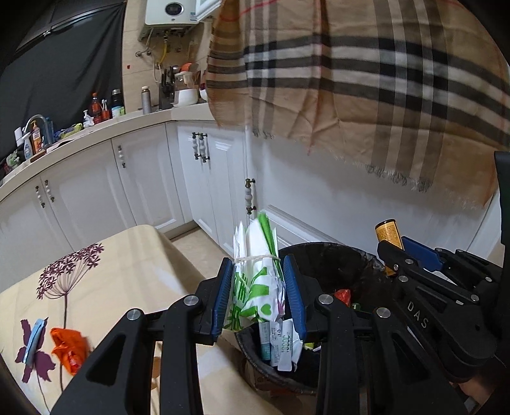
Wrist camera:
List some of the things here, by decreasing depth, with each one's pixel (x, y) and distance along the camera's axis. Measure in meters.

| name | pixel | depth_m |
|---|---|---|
| metal thermos bottle | [146, 98] | 1.035 |
| black trash bin | [335, 267] | 0.366 |
| orange plastic wrapper | [344, 295] | 0.332 |

